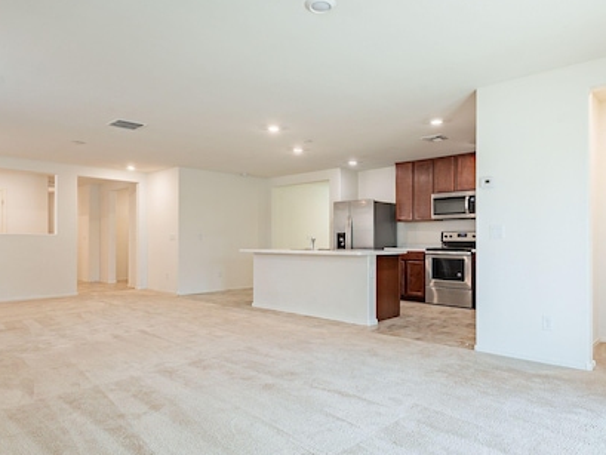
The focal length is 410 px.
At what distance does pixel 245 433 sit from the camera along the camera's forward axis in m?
2.19

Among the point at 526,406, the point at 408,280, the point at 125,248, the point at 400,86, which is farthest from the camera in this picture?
the point at 125,248

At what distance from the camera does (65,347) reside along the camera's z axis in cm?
403

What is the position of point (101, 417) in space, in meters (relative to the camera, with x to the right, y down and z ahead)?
(-1.20, 1.14, 2.41)

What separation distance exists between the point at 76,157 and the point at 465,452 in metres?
7.63

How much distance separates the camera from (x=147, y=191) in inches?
361

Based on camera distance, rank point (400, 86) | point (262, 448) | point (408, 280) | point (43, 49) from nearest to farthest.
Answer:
point (262, 448) → point (43, 49) → point (400, 86) → point (408, 280)

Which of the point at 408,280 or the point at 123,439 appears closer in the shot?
the point at 123,439

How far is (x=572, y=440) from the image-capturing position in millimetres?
2065

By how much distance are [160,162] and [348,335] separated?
5.21 metres

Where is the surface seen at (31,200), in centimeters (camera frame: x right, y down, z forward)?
(-572, -54, 884)

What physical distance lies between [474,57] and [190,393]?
132 inches

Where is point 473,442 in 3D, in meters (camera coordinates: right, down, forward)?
(0.90, 1.14, 2.06)

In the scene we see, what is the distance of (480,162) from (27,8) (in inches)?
148

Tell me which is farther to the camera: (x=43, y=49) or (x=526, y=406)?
(x=43, y=49)

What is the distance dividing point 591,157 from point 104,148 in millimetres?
6546

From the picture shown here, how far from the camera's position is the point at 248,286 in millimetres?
9419

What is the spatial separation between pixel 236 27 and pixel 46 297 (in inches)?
277

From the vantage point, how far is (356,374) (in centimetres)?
318

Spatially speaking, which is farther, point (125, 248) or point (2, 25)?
point (125, 248)

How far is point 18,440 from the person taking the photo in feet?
6.99

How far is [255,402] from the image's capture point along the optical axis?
262 centimetres

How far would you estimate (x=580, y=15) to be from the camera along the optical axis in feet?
8.79
